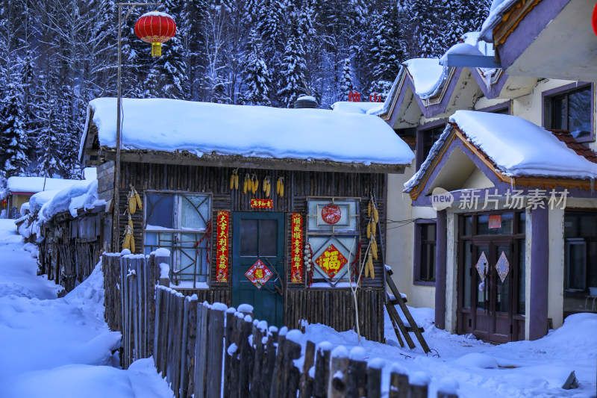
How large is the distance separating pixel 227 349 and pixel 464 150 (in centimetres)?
1109

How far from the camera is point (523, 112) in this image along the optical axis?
16.1m

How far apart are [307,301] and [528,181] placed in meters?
4.91

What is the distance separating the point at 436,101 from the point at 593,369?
10.6 m

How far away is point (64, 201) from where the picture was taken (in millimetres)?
16484

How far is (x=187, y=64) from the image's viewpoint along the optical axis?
50.7 m

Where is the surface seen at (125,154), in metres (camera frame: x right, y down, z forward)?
(-2.90, -0.75, 10.62)

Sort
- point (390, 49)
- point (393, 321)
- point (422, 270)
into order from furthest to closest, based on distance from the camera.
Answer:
point (390, 49) > point (422, 270) > point (393, 321)

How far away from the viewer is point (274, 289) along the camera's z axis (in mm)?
11961

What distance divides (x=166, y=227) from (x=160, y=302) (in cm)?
511

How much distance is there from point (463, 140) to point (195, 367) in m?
10.5

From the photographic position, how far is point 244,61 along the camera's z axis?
165 feet

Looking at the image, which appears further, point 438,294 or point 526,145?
point 438,294

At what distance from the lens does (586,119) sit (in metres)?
14.3

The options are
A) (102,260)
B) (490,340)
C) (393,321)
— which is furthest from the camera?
(490,340)

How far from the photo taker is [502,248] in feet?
49.9

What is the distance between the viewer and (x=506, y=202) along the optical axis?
14352 mm

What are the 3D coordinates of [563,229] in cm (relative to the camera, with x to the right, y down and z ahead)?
(584, 68, 1395)

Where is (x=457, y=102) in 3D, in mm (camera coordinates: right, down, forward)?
(4660, -2815, 18484)

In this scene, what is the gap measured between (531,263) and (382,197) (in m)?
3.85

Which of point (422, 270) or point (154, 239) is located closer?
point (154, 239)

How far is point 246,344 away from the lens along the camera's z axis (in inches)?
167

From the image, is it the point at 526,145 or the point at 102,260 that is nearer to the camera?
the point at 102,260
